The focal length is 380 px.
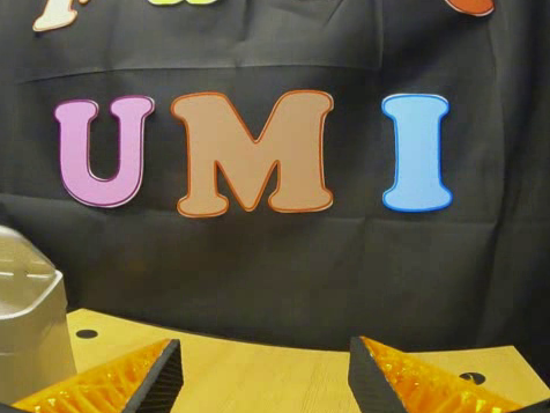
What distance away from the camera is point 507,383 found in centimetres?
51.2

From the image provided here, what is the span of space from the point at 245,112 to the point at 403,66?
36.6 cm

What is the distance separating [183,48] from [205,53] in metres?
0.061

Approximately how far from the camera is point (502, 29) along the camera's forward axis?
728mm

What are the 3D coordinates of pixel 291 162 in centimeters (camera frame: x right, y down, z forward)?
(3.4, -10.1, 75.5)

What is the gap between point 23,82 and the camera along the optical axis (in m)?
0.830

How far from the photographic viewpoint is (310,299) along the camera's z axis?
76.0cm

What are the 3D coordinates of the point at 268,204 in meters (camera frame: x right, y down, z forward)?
(-0.012, -0.007, 0.764)

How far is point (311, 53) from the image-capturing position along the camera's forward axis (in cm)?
74.8

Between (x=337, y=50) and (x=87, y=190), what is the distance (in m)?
0.663

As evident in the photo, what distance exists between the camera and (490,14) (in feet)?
2.419

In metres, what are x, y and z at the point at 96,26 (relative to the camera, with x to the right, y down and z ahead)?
(-0.466, -0.541, 0.818)

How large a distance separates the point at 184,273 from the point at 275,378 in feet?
1.073

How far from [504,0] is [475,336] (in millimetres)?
951

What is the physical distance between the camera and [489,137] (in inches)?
28.15

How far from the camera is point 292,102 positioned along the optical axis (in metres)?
0.749

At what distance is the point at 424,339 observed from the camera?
72.9cm

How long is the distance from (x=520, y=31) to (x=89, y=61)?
3.561 feet
